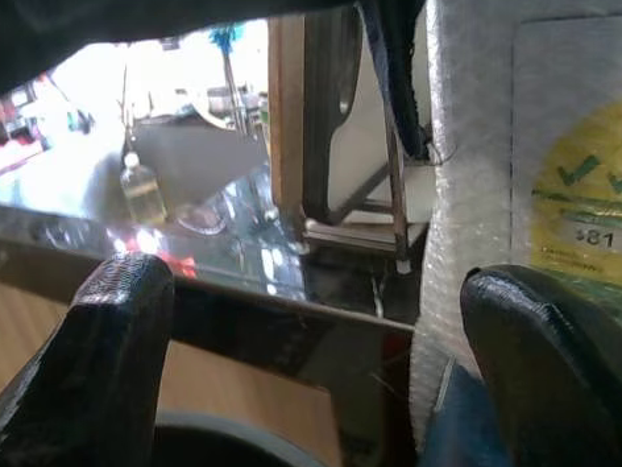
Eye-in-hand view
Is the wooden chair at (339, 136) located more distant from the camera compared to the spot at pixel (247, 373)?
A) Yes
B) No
B
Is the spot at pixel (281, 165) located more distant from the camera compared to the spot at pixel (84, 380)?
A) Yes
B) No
A
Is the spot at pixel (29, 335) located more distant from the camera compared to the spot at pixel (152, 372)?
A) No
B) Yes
B
